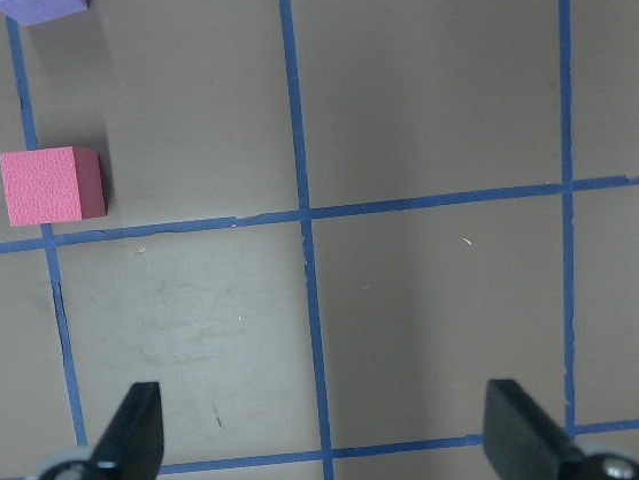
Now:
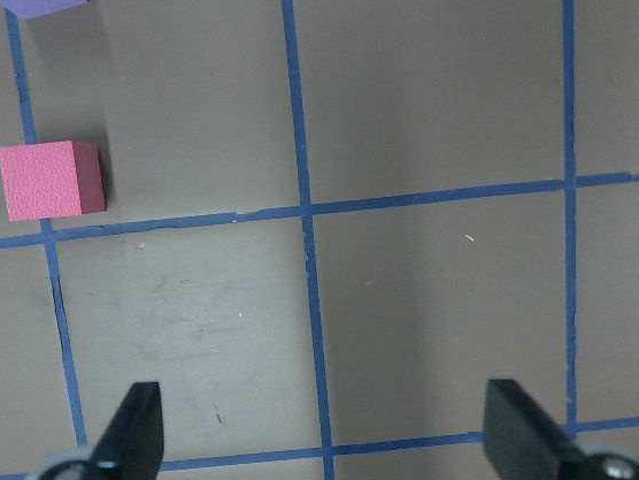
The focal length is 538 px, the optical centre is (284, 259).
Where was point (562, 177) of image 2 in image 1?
[559, 181]
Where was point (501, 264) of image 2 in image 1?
[499, 267]
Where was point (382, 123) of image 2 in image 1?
[380, 128]
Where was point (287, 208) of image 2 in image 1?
[286, 213]
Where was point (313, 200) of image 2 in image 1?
[312, 205]
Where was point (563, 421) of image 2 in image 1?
[562, 423]
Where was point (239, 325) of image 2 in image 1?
[239, 328]
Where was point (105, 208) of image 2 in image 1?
[105, 213]
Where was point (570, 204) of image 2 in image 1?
[567, 208]
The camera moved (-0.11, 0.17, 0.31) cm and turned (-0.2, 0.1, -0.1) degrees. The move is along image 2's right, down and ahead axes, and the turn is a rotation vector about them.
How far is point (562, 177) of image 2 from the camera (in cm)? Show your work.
In image 1: (559, 181)
Lens distortion: small
With the camera's turn undone = (559, 181) rotated by (0.2, -0.1, 0.1) degrees = (558, 180)
Disparity in x = 558 - 562 = -4 px, too small to triangulate
Depth: about 48.5 cm
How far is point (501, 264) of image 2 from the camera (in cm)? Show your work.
In image 1: (499, 267)
Lens distortion: small
With the camera's turn undone = (499, 267) rotated by (0.2, -0.1, 0.1) degrees = (498, 265)
Disparity in x = 498 - 501 = -3 px, too small to triangulate
Depth: about 49.8 cm
